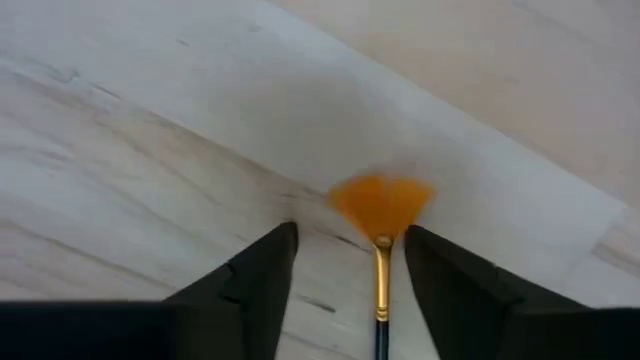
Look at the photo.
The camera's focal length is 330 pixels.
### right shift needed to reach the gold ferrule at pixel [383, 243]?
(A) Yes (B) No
A

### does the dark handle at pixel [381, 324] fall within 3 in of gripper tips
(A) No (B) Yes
B

